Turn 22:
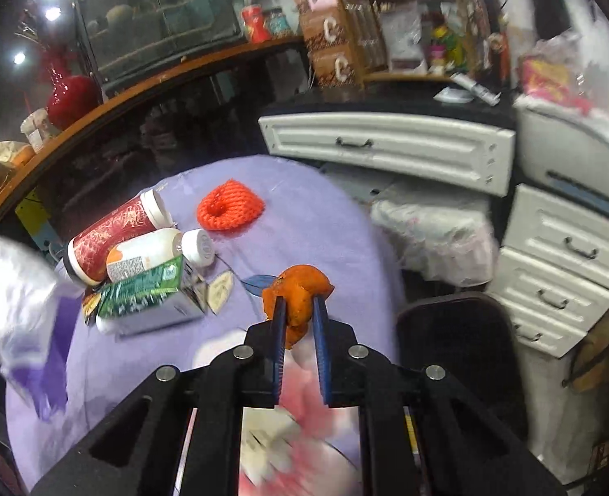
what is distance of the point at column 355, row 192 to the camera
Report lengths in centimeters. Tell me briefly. Somewhere near 79.7 cm.
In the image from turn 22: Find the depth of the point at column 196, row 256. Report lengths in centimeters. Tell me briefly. The depth is 22.3 cm.
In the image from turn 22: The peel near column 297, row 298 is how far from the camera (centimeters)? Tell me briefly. Approximately 12.5 cm.
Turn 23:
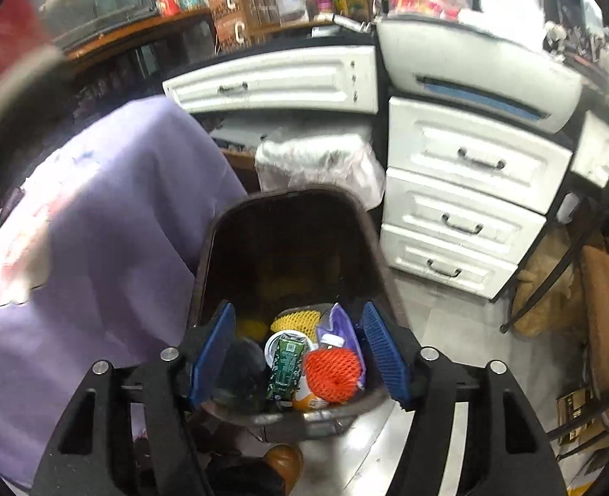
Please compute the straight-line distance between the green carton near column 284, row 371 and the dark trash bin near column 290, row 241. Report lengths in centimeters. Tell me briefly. I get 21.5 cm.
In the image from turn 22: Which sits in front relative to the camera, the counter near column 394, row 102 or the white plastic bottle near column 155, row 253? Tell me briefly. The white plastic bottle, it seems.
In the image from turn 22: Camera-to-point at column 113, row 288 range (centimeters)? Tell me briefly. Estimated at 19.5 cm.
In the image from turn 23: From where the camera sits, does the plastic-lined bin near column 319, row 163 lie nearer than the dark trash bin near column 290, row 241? No.
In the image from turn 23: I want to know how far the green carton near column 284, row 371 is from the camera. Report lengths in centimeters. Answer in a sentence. The green carton near column 284, row 371 sits about 38.2 cm away.
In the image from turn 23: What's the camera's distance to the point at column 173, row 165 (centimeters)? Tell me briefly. It's roughly 22.4 cm from the lens.
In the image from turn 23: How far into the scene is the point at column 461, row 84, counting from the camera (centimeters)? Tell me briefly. It's 30.7 cm away.
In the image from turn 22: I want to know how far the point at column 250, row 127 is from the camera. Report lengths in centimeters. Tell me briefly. About 134.9 cm.
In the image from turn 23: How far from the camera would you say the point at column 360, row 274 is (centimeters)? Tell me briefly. I'd estimate 31.9 cm.
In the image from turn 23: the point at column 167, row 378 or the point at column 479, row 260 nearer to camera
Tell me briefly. The point at column 167, row 378, it seems.
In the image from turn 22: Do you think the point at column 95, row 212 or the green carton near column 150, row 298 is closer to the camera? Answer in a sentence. The green carton near column 150, row 298 is closer to the camera.
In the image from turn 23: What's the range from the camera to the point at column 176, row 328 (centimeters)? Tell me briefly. The depth is 20.9 cm.
